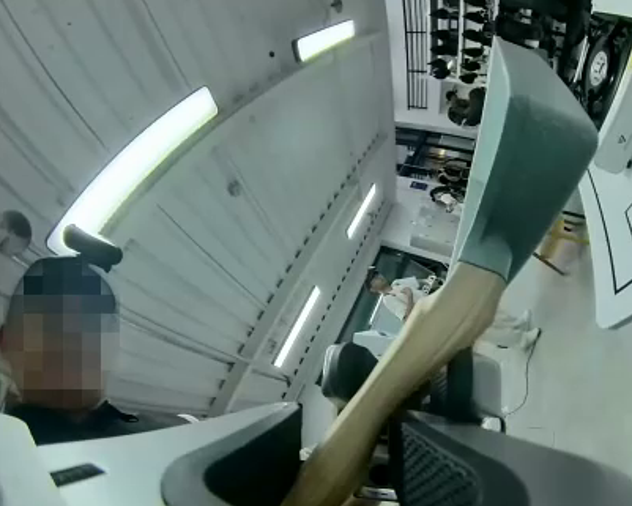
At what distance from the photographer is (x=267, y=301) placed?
9.534 feet

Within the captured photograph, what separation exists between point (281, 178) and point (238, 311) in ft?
4.935

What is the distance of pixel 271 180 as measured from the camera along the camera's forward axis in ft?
8.266

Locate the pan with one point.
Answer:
(524,145)

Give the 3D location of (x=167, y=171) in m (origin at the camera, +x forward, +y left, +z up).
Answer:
(1.414, 0.935, 0.534)

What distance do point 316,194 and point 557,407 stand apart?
3.376m

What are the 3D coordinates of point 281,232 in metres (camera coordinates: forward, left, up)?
(2.857, 0.410, 0.245)

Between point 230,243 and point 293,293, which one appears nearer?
point 230,243

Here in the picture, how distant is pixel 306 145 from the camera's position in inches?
112.04

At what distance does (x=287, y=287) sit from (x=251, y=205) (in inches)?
45.58

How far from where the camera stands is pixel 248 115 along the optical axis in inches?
70.56

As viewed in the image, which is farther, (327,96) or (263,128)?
(327,96)

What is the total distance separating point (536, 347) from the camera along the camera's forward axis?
1378mm

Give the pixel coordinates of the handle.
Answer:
[397,366]

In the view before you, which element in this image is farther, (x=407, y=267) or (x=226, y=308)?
(x=407, y=267)

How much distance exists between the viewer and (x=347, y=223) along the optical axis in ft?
12.744

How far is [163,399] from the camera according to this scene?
70.80 inches

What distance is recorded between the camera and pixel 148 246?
1.587 meters

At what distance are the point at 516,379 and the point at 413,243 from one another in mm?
3227
